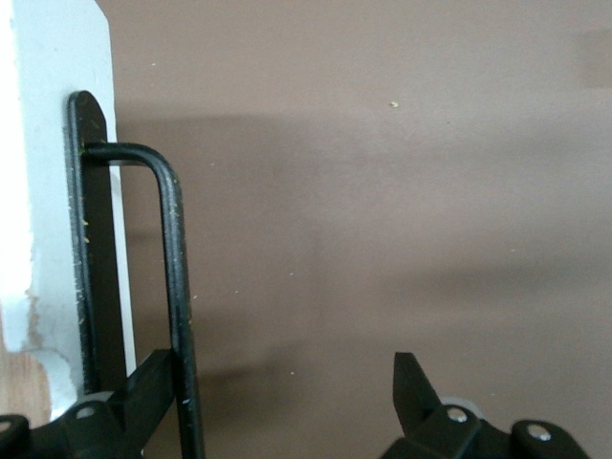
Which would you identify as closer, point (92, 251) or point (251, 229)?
point (92, 251)

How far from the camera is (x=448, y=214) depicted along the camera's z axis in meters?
0.314

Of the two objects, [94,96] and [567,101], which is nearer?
[94,96]

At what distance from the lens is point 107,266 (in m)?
0.149

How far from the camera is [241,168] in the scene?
0.296 meters

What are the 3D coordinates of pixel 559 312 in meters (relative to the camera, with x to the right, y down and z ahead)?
(0.221, 0.069, 0.323)

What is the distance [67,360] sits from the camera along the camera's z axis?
0.127 metres

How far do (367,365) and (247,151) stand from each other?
200 millimetres

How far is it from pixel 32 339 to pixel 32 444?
0.032 m

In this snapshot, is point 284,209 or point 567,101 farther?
point 567,101

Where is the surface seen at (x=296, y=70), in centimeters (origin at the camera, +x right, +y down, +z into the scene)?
(-1.0, -13.4, 30.2)

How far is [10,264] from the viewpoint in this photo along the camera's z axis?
0.117 m

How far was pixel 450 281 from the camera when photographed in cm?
31.3

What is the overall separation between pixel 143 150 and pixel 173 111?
6.51 inches

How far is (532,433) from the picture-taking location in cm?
9.6

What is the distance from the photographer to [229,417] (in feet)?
0.957

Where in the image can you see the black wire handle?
(173, 277)
